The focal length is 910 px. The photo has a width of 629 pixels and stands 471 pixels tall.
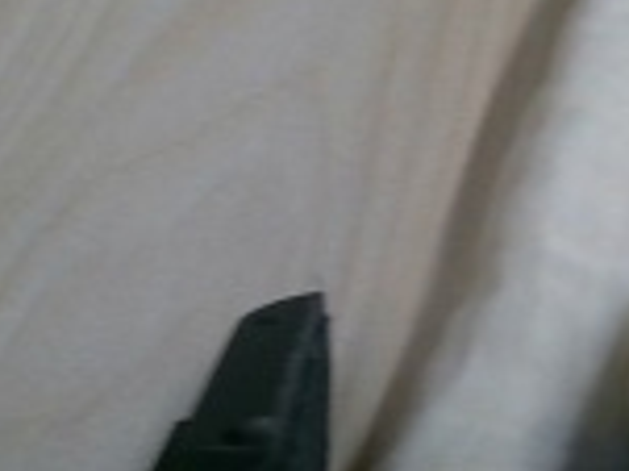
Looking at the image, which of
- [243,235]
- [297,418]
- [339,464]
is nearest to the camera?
[297,418]

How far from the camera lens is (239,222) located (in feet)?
0.410

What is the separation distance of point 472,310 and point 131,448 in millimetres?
46

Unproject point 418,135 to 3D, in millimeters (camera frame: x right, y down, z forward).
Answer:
(15, -14, 130)

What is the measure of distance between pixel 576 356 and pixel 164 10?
0.083 metres

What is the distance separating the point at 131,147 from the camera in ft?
0.430

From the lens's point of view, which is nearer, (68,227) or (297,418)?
(297,418)

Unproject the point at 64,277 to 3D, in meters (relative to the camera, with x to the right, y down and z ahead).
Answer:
(-0.032, 0.006, 0.122)

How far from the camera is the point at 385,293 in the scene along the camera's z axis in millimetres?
119

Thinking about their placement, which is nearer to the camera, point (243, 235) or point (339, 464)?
point (339, 464)

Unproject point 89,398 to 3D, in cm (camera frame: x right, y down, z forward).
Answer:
(-2.8, 2.0, 11.5)

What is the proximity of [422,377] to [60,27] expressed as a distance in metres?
0.075

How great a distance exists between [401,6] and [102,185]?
52mm

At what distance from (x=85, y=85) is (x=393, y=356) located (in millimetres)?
60

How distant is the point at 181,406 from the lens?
0.113 m

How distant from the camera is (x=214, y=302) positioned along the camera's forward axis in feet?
0.393

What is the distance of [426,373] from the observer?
113 mm

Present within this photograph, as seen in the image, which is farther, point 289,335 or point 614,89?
point 614,89

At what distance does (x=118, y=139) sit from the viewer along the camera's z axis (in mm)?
132

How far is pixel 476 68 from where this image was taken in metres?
0.135

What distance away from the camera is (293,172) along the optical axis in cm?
12.8

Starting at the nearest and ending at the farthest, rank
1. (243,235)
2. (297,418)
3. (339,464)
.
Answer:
(297,418)
(339,464)
(243,235)
